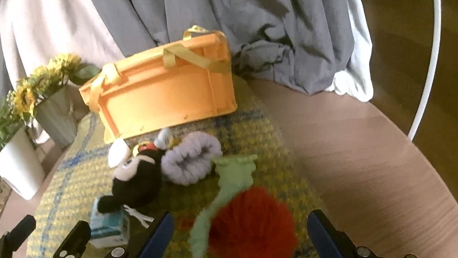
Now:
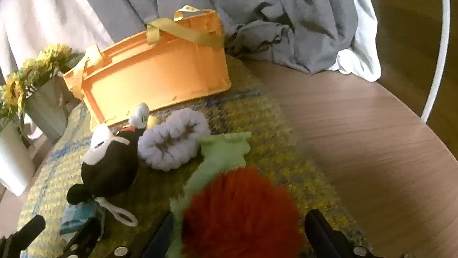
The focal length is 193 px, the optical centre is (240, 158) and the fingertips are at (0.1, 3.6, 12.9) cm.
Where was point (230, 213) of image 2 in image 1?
[248, 221]
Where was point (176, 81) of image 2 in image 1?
[188, 102]
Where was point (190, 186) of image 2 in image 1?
[217, 202]
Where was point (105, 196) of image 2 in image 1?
[135, 207]
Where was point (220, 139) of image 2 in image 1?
[233, 161]
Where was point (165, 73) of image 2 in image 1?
[177, 94]
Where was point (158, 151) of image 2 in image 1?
[178, 168]
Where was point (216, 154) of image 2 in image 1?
[231, 173]
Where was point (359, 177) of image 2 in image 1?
[346, 192]
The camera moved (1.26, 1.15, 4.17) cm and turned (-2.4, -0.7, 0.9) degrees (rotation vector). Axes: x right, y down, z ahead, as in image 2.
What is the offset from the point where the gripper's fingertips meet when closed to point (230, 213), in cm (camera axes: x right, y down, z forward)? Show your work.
In image 1: (248, 221)
Lens distortion: small
Without the rotation = (248, 221) rotated by (2.4, 0.7, -0.9) degrees = (251, 212)
Parallax in x = 251 - 230 = 21 px
Pixels from centre = 251 - 240 = 11 px
Depth = (focal length * move right - pixels from centre * move ahead) / parallax = (193 * 1.26 - 11 * 4.17) / 21 = (243.18 - 45.87) / 21 = 197.31 / 21 = 9.4 cm
Right of the camera = (x - centre x) * depth / focal length = (230 - 240) * 9.4 / 193 = -0.5 cm
Down from the camera = (y - centre y) * depth / focal length = (213 - 158) * 9.4 / 193 = 2.7 cm
Offset = (right, down, depth) - fingertips = (-0.5, 2.7, 9.4) - (0.1, 3.6, 12.9) = (-0.6, -0.9, -3.5) cm
Would the fingertips close on that exact spot? maybe
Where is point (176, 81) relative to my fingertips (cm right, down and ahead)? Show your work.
In image 1: (188, 102)
Lens distortion: too large to triangulate
Estimated depth ≈ 28.6 cm
Right of the camera ≈ -10.3 cm
Down from the camera ≈ -12.5 cm
Offset = (right, down, depth) - fingertips = (-10.3, -12.5, 28.6) - (0.1, 3.6, 12.9) = (-10.4, -16.1, 15.7) cm
Would the fingertips close on that exact spot? no
